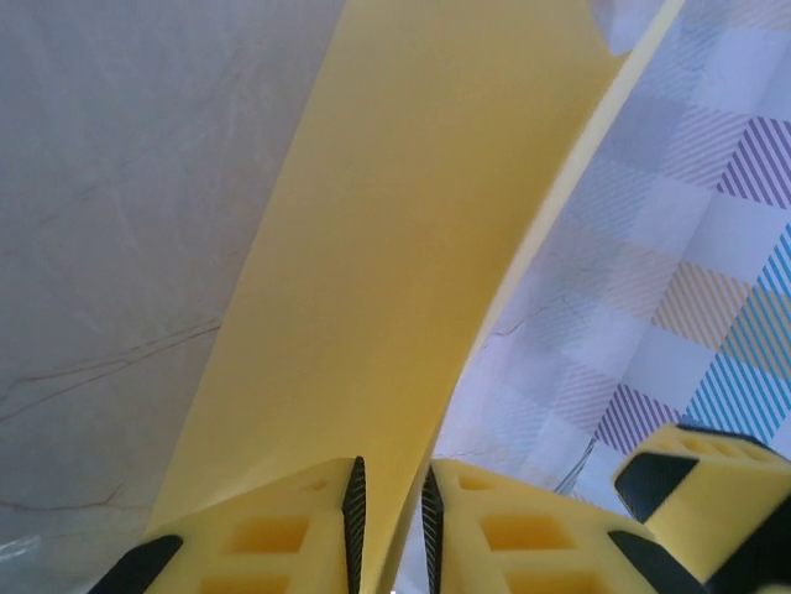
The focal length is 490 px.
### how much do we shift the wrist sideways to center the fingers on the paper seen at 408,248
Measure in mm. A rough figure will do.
Right 4 mm.

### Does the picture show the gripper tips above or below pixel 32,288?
Below.

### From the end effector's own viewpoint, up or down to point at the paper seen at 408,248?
Up.

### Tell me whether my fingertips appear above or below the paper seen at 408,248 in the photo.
Below.

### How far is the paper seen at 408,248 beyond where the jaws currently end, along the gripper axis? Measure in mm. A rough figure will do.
34 mm.

